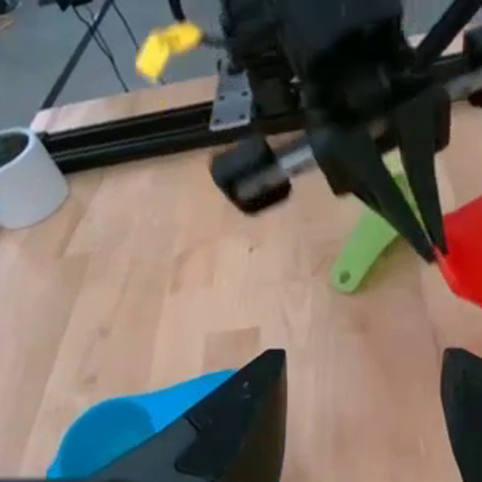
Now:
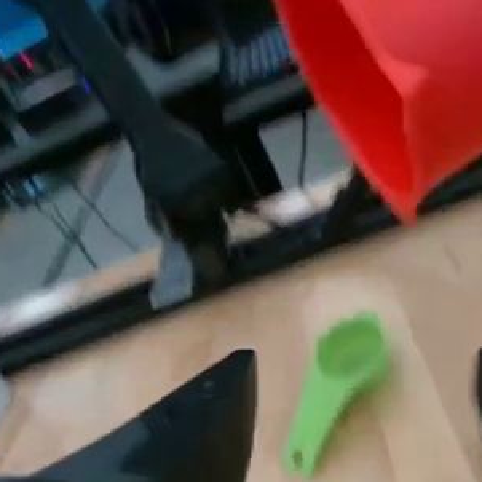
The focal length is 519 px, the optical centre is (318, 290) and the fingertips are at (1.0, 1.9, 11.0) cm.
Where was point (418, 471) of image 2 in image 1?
[444, 302]
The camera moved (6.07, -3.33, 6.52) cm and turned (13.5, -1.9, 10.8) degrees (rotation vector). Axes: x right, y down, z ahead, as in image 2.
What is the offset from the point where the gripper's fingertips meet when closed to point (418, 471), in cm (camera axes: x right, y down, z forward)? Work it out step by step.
Match in image 1: (444, 302)
Lens distortion: small
Without the rotation = (444, 302) rotated by (-13.5, 1.9, -10.8) degrees = (478, 400)
Disparity in y = 400 - 471 = -71 px
Pixels from centre = 400 - 290 = 110 px
Depth = (focal length * move down - pixels from centre * move ahead) / disparity = (519 * (-3.33) - 110 * 6.52) / (-71) = (-1728.27 - 717.2) / (-71) = -2445.47 / (-71) = 34.4 cm
Right of the camera = (x - centre x) * depth / focal length = (418 - 318) * 34.4 / 519 = 6.6 cm
Down from the camera = (y - centre y) * depth / focal length = (471 - 290) * 34.4 / 519 = 12.0 cm
Offset = (right, down, depth) - fingertips = (6.6, 12.0, 34.4) - (1.0, 1.9, 11.0) = (5.6, 10.1, 23.4) cm
Would closing now pinch that exact spot? no
